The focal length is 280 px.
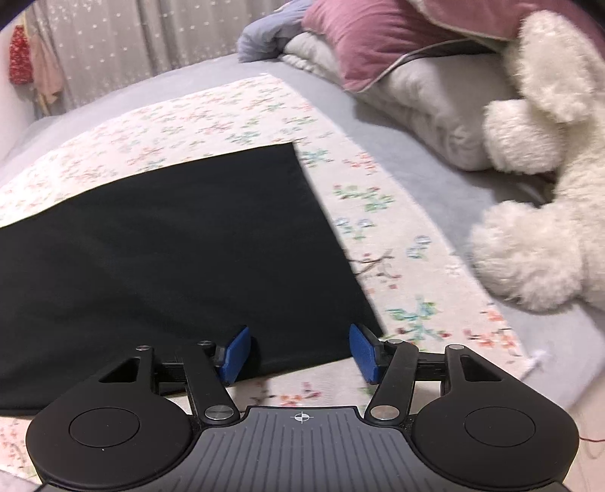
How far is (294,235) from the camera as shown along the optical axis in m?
0.20

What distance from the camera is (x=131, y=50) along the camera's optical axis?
49.06 inches

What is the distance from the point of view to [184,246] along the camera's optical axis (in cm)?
19.9

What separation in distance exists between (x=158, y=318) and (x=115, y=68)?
7.076 feet

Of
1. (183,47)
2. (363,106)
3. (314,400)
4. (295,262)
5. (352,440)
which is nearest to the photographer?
(352,440)

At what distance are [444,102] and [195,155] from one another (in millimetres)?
287

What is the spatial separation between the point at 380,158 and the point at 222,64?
93.3cm

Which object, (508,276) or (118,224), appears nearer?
(508,276)

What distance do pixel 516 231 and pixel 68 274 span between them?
35.0 cm

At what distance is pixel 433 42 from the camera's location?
9.97 inches

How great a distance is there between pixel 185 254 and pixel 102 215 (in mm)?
130

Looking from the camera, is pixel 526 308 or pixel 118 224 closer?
pixel 526 308

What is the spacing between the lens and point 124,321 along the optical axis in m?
0.16

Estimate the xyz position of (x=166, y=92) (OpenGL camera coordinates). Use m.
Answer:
(-0.384, 0.476, -0.618)

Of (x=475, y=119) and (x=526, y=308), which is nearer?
(x=526, y=308)

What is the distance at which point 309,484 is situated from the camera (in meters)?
0.04

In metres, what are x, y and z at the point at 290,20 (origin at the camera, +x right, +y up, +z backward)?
(-0.043, 0.741, -0.630)

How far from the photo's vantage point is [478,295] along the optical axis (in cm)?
16.4

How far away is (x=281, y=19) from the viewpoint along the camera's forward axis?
642mm

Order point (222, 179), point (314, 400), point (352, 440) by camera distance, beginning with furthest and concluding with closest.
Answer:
point (222, 179)
point (314, 400)
point (352, 440)

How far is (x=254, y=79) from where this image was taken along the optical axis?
0.56 meters

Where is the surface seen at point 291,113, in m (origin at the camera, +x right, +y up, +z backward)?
(-0.019, 0.221, -0.379)

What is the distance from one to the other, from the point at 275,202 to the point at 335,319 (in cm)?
11.4
